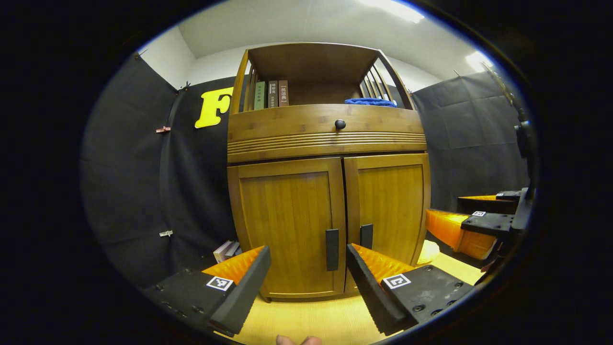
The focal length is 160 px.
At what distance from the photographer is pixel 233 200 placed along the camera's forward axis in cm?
34.0

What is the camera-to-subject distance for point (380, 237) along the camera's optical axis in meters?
0.356

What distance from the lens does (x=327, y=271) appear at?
35.6 centimetres

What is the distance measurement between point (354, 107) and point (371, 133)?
0.312 ft

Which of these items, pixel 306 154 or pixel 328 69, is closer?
pixel 306 154

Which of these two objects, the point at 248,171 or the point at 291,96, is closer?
the point at 248,171

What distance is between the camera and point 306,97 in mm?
749

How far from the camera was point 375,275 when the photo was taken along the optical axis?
3.04 inches

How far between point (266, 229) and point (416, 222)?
1.418 ft

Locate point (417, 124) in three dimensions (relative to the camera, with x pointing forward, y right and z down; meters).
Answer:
(0.351, 0.337, -0.173)

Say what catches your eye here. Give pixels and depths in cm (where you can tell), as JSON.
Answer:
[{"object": "round dark knob", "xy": [340, 124], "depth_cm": 33.5}, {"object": "dark vertical handle", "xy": [332, 249], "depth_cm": 32.3}, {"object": "pale wood floor", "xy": [311, 321]}, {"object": "folded blue cloth", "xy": [369, 102], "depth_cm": 43.4}, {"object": "wooden shoe cabinet", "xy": [325, 139], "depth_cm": 35.4}]

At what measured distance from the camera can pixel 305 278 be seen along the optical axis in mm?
356

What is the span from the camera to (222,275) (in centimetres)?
7.7

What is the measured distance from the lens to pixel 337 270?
1.168 feet

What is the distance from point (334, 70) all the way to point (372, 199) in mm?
740

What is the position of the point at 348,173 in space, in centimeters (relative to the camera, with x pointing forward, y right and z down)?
(35.5, 10.1, -0.4)

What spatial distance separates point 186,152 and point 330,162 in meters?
0.869

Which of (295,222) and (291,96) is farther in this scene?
(291,96)
